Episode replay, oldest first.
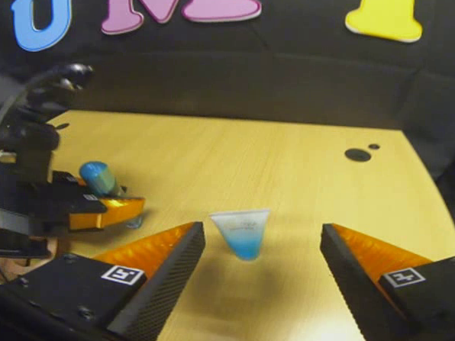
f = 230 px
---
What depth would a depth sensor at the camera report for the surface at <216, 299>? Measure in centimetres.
The surface at <216, 299> sits about 21.1cm away.
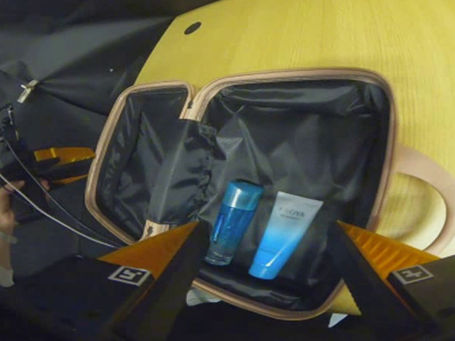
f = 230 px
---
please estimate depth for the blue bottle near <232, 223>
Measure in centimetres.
I'd estimate 28.2cm.
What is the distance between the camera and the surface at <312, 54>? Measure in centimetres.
About 28.9cm.
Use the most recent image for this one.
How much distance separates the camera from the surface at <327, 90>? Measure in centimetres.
21.1cm.
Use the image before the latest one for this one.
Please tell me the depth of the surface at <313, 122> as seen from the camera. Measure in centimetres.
It's roughly 54.2cm from the lens.
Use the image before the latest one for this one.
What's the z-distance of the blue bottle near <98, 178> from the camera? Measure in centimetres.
Depth: 23.8cm.
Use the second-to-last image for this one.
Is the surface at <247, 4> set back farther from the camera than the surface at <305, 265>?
Yes.
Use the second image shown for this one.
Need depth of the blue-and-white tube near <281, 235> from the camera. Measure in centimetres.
Roughly 25.2cm from the viewpoint.
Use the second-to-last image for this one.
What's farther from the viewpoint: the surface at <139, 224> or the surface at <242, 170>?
It would be the surface at <242, 170>.
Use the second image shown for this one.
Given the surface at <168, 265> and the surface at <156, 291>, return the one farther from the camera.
The surface at <168, 265> is further.
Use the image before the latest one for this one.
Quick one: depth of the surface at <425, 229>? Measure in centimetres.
About 23.7cm from the camera.
